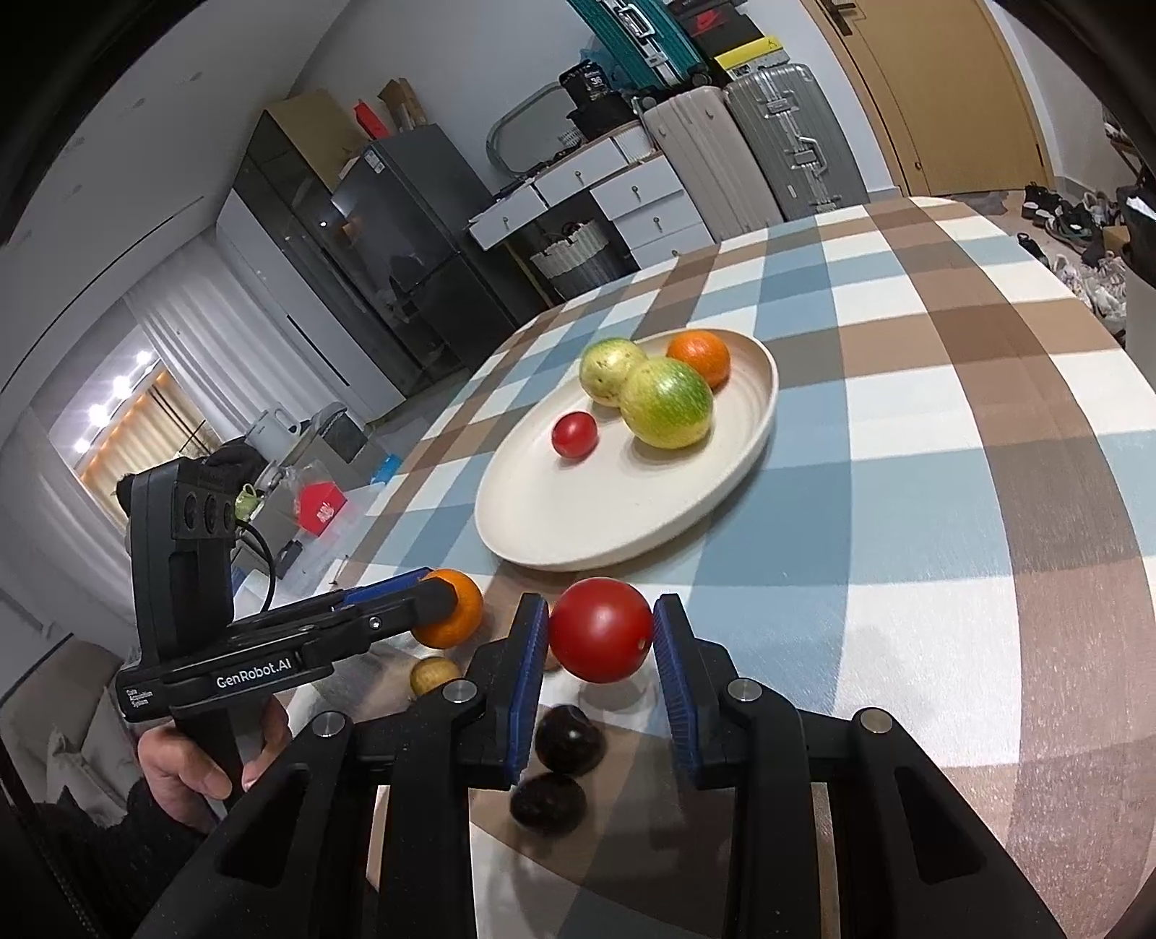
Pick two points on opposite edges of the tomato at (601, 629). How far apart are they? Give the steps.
Real size ~ 3.1 cm
Edge pixels: (601, 577), (601, 684)
Size in the image = 684 - 577 = 107 px
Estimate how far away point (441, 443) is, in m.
0.499
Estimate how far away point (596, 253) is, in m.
1.743
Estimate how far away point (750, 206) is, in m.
1.323
